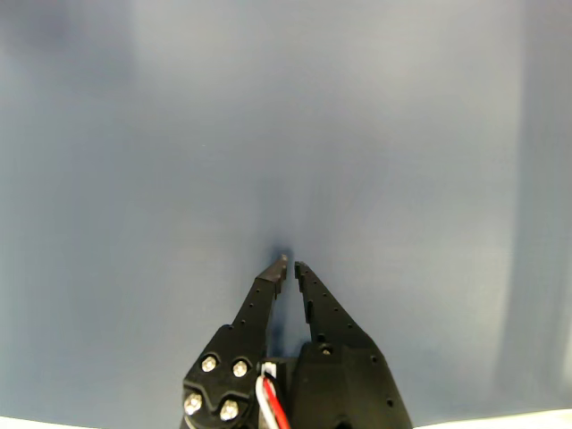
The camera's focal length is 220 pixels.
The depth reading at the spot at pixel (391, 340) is 0.166 m.
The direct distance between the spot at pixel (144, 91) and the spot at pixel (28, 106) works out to 0.091 m.
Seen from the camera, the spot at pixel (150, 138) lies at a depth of 0.161 m.
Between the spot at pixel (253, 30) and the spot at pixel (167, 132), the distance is 0.098 m.
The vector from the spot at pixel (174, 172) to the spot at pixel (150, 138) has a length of 0.030 m.
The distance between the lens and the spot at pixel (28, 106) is 0.161 m.
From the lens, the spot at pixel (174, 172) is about 0.162 m away.
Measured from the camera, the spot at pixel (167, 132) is 0.161 m away.
